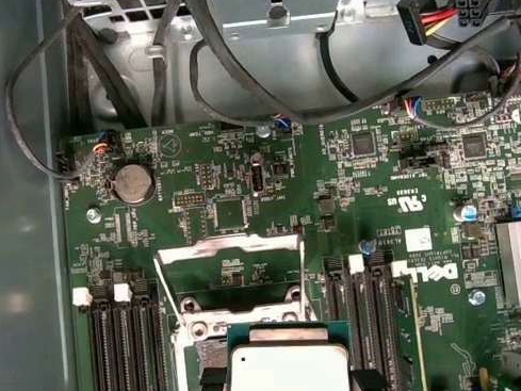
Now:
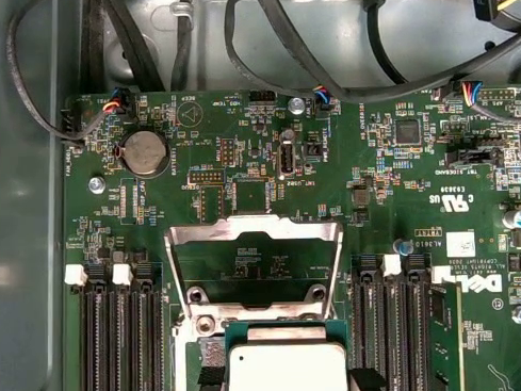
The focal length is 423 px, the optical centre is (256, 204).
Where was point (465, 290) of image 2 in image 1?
[425, 279]
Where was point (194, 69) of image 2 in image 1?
[171, 103]
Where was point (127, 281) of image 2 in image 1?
[127, 298]
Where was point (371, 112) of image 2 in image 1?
[329, 130]
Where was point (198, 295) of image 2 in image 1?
[191, 305]
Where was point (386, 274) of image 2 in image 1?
[352, 272]
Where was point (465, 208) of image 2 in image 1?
[419, 207]
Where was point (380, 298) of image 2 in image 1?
[350, 294]
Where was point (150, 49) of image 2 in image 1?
[130, 89]
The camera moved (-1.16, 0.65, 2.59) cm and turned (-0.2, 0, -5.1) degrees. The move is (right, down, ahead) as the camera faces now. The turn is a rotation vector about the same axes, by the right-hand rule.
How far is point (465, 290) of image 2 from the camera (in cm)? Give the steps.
Same point in image 1: (425, 279)
Lens distortion: small
With the camera's turn undone = (425, 279) rotated by (0.2, 0, 5.1) degrees = (418, 292)
Parallax in x = 418 − 465 = -47 px
Pixels from centre = 418 − 256 = 162 px
Depth = (focal length × move right − pixels from centre × move ahead) ÷ parallax = (423 × (-1.16) − 162 × 2.59) ÷ (-47) = (-490.68 − 419.58) ÷ (-47) = -910.26 ÷ (-47) = 19.4 cm
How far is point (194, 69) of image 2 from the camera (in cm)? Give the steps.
Same point in image 1: (171, 103)
Lens distortion: small
With the camera's turn undone = (171, 103) rotated by (0.2, 0, 5.1) degrees = (180, 94)
Parallax in y = 94 − 69 = 25 px
Pixels from centre = 94 − 204 = -110 px
Depth = (focal length × move down − pixels from centre × move ahead) ÷ parallax = (423 × 0.65 − (-110) × 2.59) ÷ 25 = (274.95 − (-284.9)) ÷ 25 = 559.85 ÷ 25 = 22.4 cm
